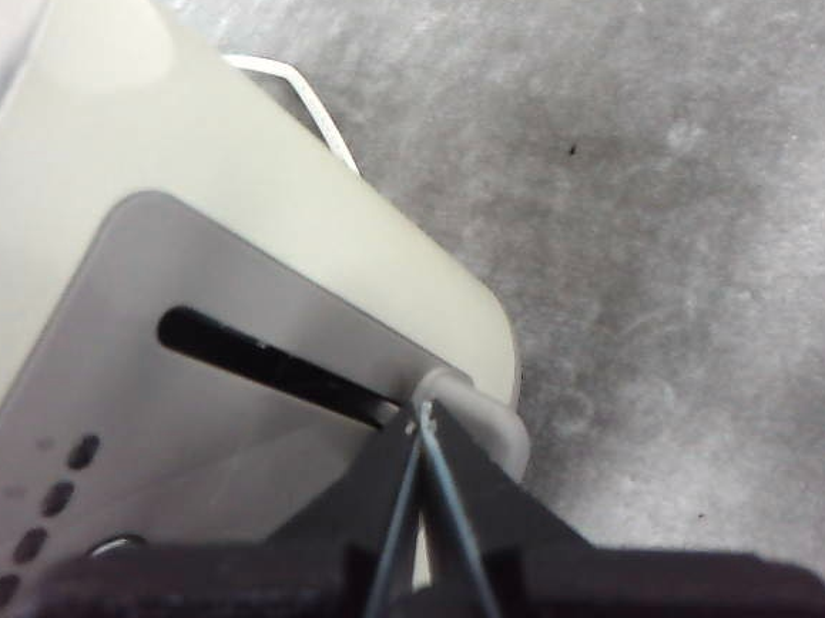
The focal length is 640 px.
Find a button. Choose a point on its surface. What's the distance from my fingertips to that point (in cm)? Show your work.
Where the fingertips would meet: at (428, 450), depth ~ 12.3 cm
Button: at (485, 420), depth ~ 14.5 cm
Forward = object depth - fingertip depth = 14.5 - 12.3 = 2.2 cm
Right of the fingertips ~ 1.3 cm
Down from the fingertips ~ -0.2 cm
Distance = sqrt(forward**2 + right**2 + down**2) = sqrt(2.2**2 + 1.3**2 + (-0.2)**2) = 2.6 cm
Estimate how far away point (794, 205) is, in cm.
19.2
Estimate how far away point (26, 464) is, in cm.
8.5
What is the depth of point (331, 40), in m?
0.35
